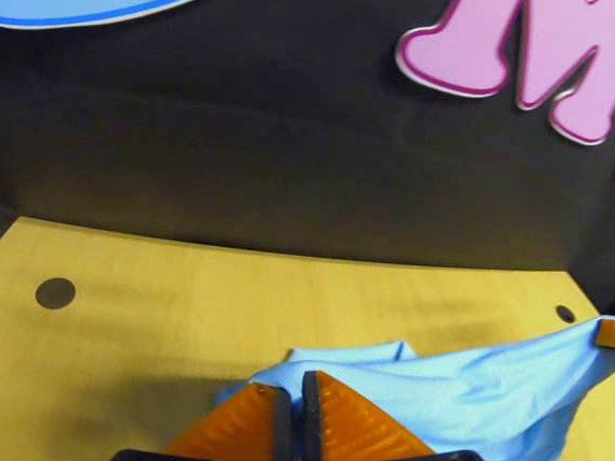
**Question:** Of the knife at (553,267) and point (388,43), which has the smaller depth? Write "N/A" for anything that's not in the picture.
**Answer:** N/A

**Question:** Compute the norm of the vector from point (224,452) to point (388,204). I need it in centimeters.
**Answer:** Around 36.4 cm

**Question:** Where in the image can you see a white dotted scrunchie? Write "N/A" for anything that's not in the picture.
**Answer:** N/A

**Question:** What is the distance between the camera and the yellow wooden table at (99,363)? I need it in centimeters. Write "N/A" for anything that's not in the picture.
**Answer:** Around 29.0 cm

